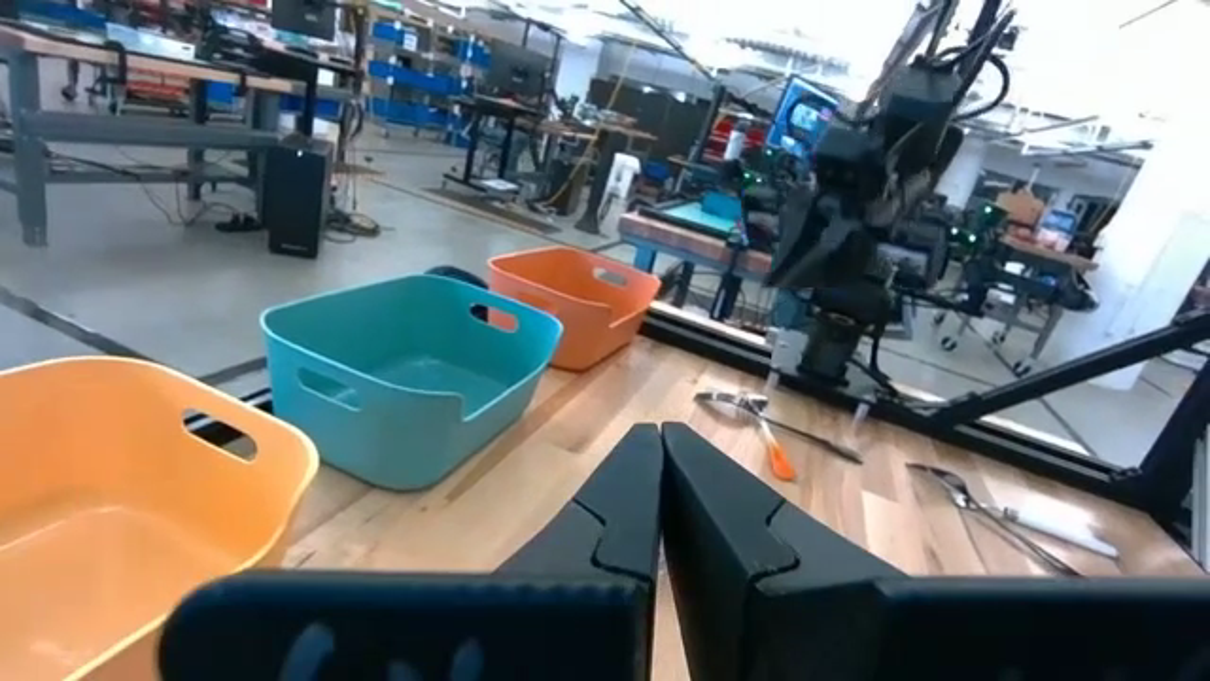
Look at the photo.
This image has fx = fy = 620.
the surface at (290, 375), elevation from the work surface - 56 mm
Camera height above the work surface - 248 mm
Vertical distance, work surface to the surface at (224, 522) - 27 mm
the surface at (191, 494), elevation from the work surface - 33 mm
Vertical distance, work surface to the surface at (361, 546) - 0 mm
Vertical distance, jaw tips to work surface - 195 mm
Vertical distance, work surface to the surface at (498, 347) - 34 mm
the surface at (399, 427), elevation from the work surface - 48 mm
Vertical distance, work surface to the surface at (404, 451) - 30 mm
